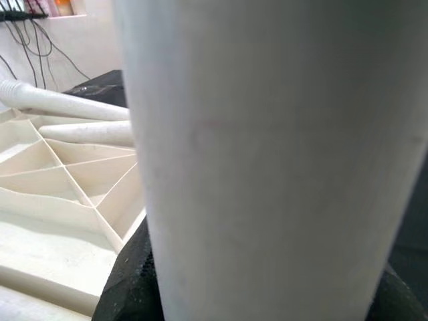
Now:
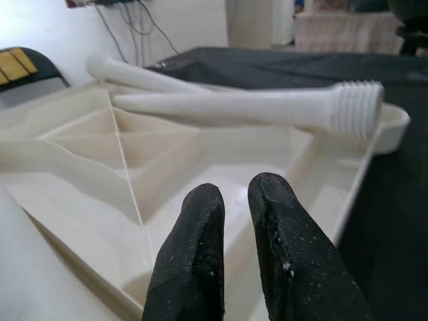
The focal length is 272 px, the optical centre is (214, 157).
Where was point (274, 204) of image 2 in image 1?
on the gripper
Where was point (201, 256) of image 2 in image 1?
on the gripper
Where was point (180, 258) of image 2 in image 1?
on the gripper
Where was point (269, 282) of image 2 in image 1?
on the gripper
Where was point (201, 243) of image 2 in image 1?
on the gripper
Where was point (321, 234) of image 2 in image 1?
on the gripper
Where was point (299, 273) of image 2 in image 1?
on the gripper
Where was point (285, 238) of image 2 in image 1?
on the gripper
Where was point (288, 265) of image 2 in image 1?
on the gripper
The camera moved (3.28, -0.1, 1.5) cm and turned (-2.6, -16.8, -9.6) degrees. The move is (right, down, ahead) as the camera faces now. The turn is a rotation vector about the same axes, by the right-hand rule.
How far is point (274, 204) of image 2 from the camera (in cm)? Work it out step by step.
Same point in image 1: it moves with the camera, so can't triangulate
Estimated depth ≈ 7.5 cm
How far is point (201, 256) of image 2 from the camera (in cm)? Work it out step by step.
Same point in image 1: it moves with the camera, so can't triangulate
Estimated depth ≈ 6.2 cm
